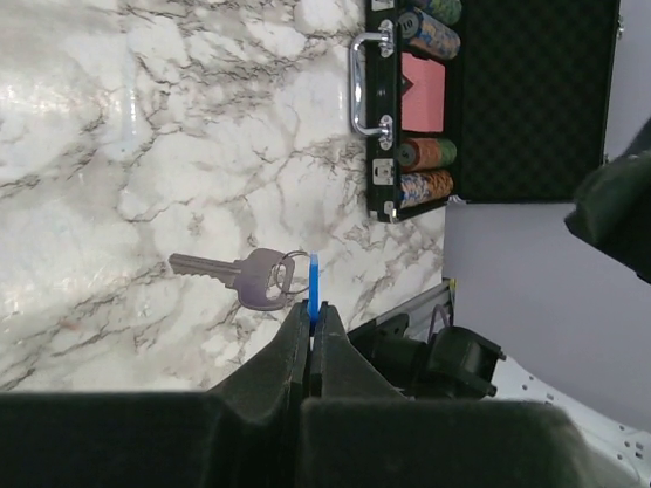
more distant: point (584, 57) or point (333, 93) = Point (584, 57).
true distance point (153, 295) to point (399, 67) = 14 inches.
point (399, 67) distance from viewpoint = 19 inches.
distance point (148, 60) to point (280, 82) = 5 inches.
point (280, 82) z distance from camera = 15 inches.
